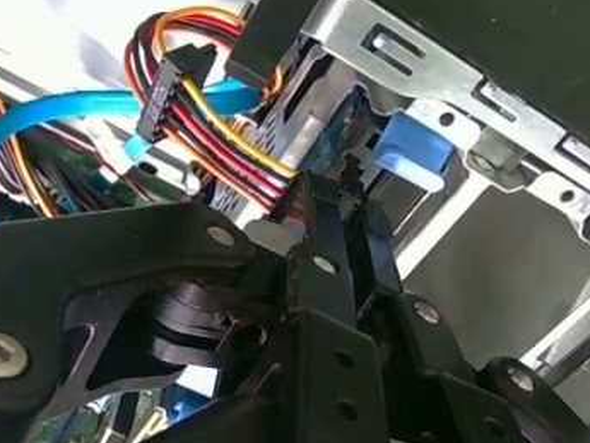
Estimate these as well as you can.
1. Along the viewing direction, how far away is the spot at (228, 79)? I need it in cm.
20.8 centimeters
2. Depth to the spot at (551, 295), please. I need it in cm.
18.4 centimeters
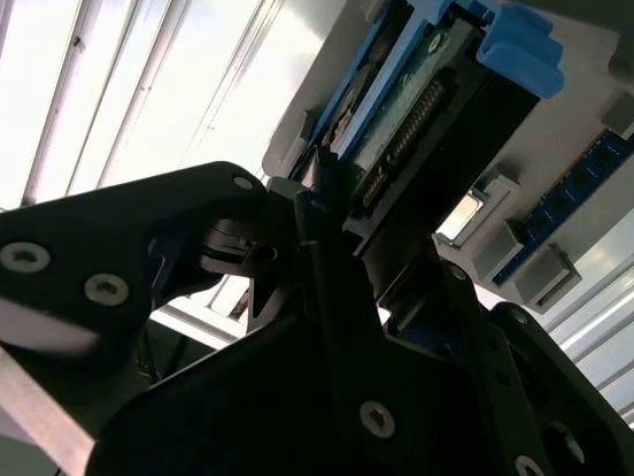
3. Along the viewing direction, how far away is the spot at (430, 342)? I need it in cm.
11.1 centimeters
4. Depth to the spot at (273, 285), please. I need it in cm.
11.3 centimeters
